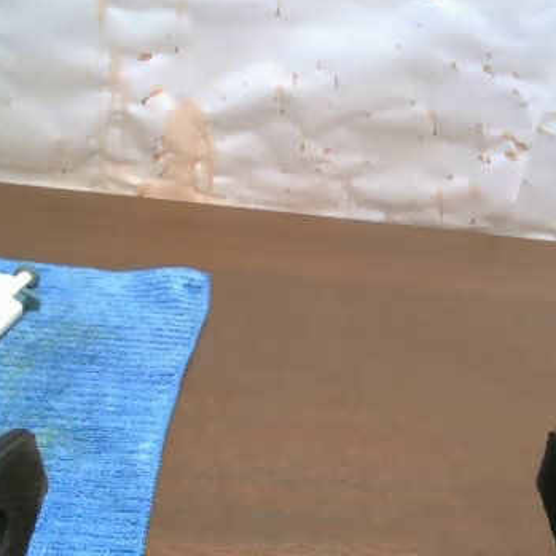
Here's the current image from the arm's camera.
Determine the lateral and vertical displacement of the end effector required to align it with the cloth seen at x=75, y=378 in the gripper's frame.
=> Left 14.7 cm; down 14.1 cm
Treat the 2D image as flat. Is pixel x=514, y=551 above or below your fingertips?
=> Below
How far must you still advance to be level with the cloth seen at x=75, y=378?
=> Roughly 19.3 cm
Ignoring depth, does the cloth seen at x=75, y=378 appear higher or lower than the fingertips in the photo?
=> Higher
